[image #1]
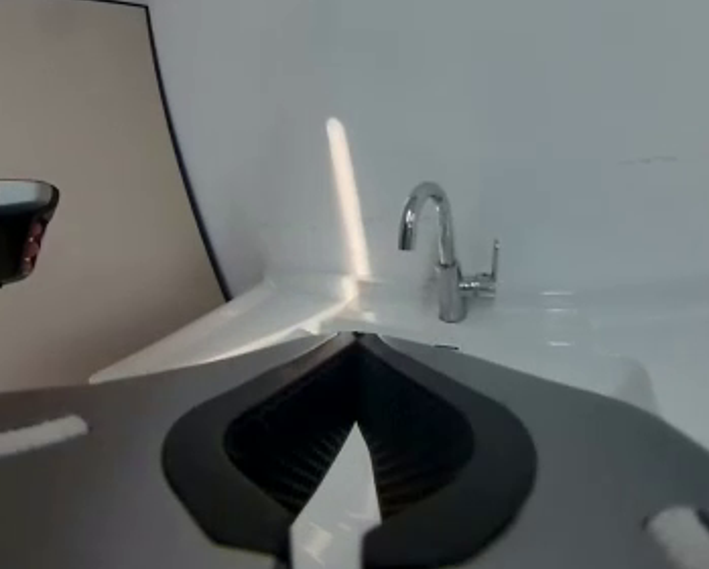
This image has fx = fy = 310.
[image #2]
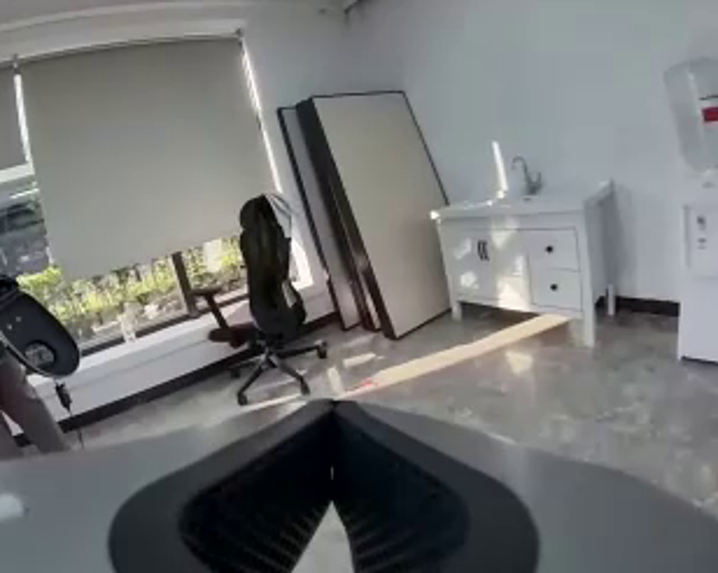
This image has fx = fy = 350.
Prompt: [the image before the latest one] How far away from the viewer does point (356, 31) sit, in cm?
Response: Approximately 46.1 centimetres.

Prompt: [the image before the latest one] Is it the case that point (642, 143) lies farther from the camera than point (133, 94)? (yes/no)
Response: no

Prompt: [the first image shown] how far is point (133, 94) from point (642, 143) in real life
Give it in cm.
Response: About 130.8 centimetres apart.

